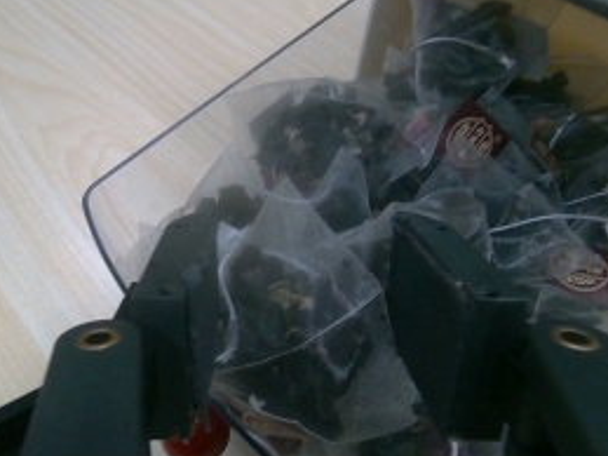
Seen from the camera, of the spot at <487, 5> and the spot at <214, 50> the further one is the spot at <214, 50>.
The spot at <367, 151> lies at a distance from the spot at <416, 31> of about 4.7 centimeters.
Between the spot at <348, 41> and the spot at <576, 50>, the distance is 7.0 centimeters.
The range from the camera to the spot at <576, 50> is 16.4 centimeters.
